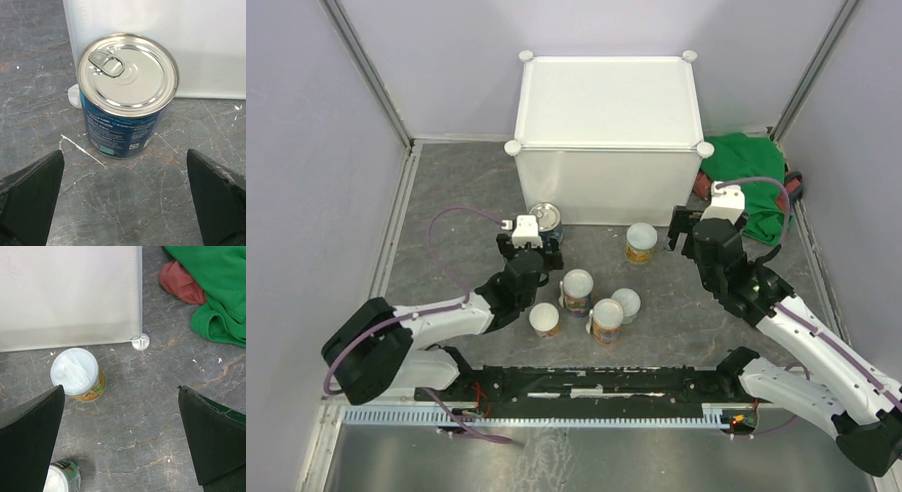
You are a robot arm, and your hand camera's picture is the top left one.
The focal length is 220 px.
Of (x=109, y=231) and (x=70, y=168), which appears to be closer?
(x=109, y=231)

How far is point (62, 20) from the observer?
13.96 inches

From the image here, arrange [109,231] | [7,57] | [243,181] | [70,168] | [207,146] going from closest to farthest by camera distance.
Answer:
[243,181], [109,231], [70,168], [207,146], [7,57]

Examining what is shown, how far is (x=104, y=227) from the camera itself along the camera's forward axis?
0.229 m

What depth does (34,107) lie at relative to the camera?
28.4 centimetres

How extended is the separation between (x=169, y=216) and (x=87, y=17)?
0.212m

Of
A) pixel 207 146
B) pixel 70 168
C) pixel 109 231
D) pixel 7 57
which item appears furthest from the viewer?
pixel 7 57

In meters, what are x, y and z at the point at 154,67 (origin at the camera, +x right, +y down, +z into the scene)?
(0.027, -0.047, 0.189)

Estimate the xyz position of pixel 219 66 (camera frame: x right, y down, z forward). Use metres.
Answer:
(0.106, -0.063, 0.242)

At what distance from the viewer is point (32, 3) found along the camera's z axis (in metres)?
0.366

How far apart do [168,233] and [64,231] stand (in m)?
0.107

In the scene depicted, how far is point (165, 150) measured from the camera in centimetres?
27.1

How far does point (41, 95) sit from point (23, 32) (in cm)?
11.9

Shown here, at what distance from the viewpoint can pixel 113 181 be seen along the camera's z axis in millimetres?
250

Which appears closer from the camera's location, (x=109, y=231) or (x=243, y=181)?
(x=243, y=181)

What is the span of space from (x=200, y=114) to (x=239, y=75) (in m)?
0.068

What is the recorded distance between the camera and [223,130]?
0.951 ft

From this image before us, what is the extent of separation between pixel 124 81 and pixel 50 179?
97 millimetres

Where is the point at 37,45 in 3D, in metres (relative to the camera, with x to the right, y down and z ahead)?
(-0.126, -0.113, 0.328)

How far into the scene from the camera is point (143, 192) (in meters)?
0.247

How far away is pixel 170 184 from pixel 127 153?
0.064 meters

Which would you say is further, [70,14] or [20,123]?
[20,123]

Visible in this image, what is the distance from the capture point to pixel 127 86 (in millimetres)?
179
